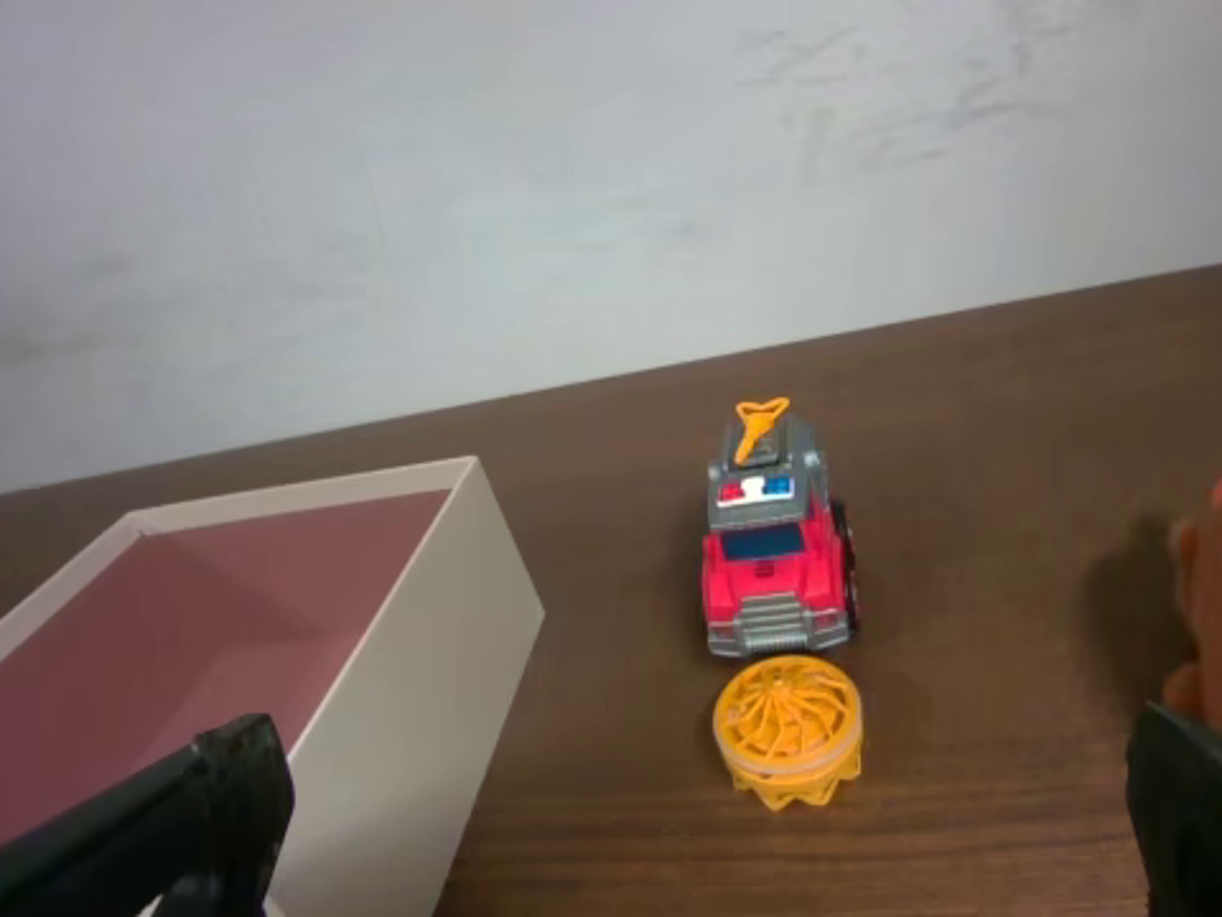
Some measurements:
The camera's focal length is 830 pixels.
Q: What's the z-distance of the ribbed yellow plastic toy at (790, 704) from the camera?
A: Approx. 11.2 in
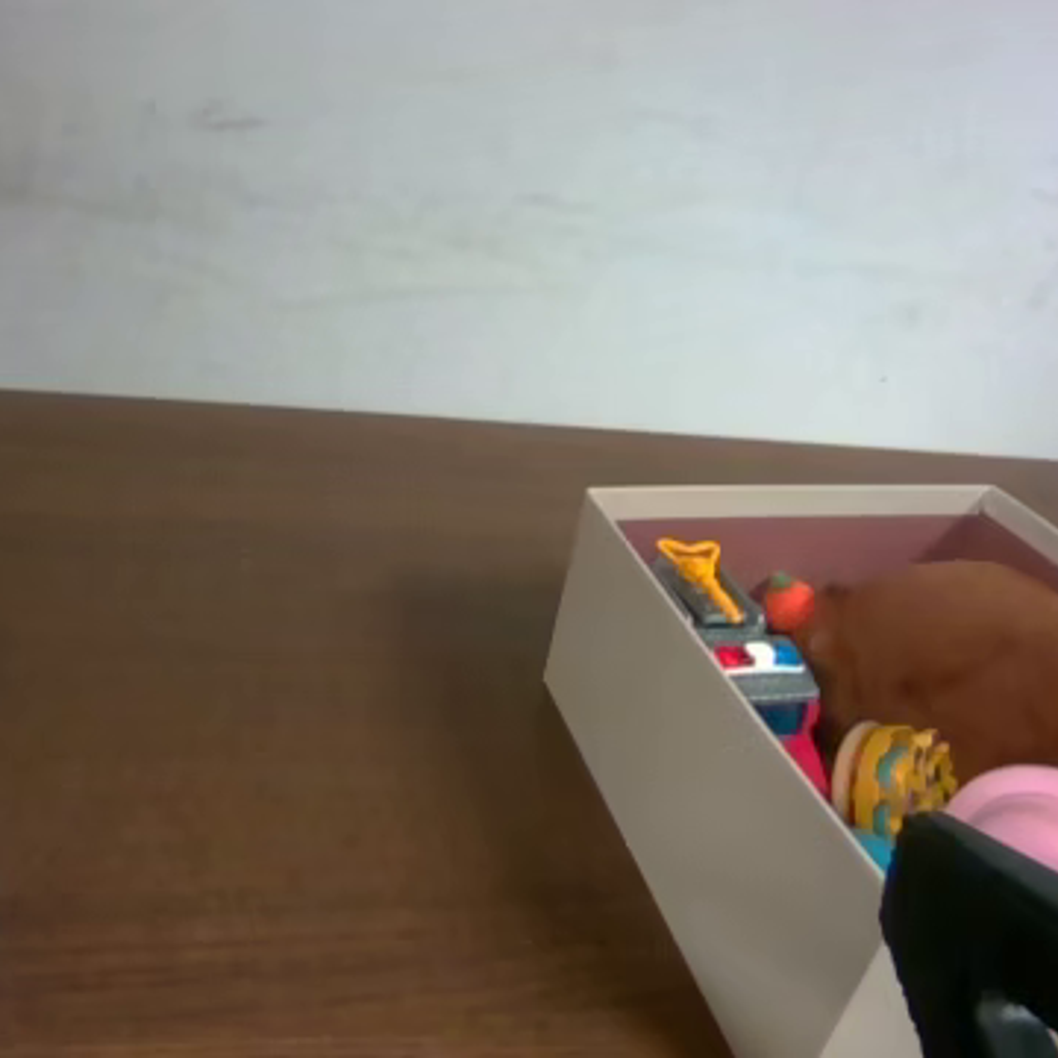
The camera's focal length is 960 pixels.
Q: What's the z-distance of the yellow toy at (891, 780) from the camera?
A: Approx. 12.2 in
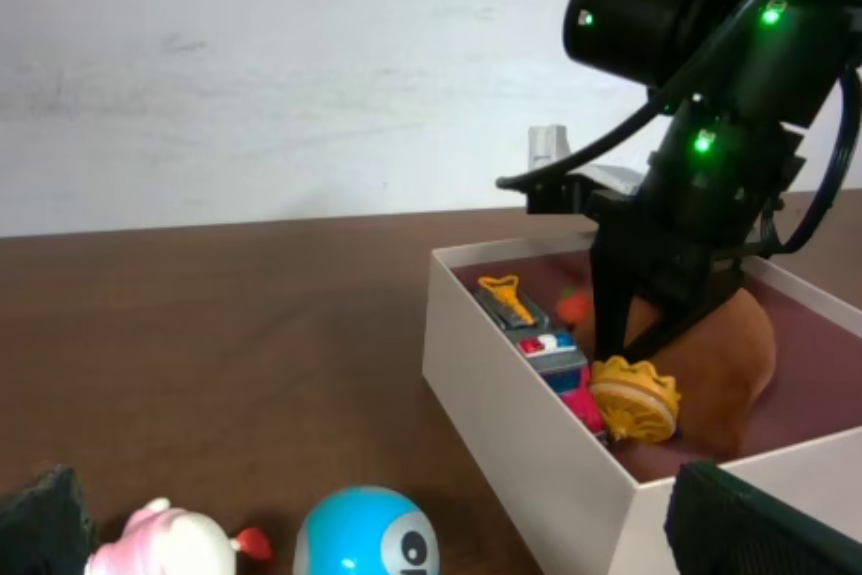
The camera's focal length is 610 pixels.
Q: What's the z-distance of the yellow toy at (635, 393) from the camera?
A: Approx. 12.4 in
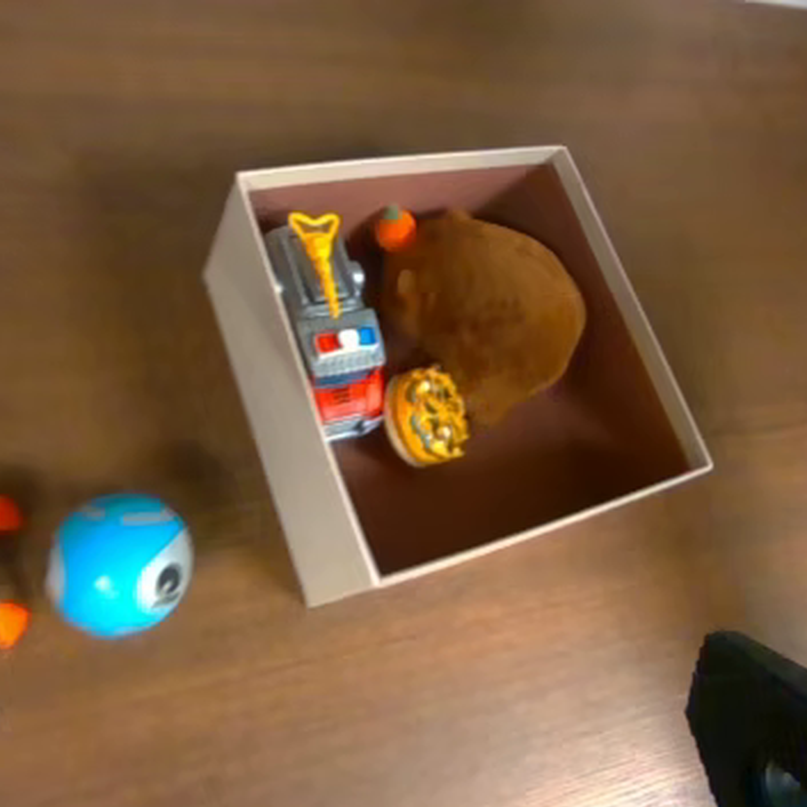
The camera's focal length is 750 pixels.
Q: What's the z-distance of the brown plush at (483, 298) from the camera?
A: Approx. 14.9 in
